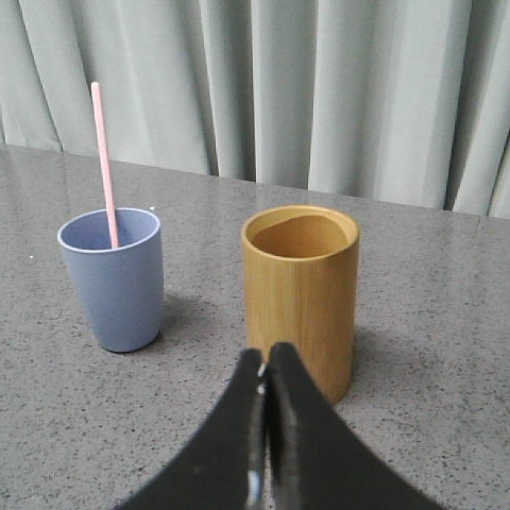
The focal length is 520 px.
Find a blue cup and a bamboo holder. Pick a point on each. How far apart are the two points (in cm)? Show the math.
Blue cup: pixel (117, 282), depth: about 39.5 cm
Bamboo holder: pixel (300, 249), depth: about 39.6 cm
Gap in the image plane: about 14.0 cm
Depth gap = 39.6 - 39.5 = 0.1 cm
Total distance = sqrt(gap in the image plane^2 + depth gap^2) = sqrt(14.0^2 + 0.1^2) = 14.0 cm
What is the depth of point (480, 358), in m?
0.426
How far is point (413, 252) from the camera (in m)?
0.584
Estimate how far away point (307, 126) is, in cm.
75.7
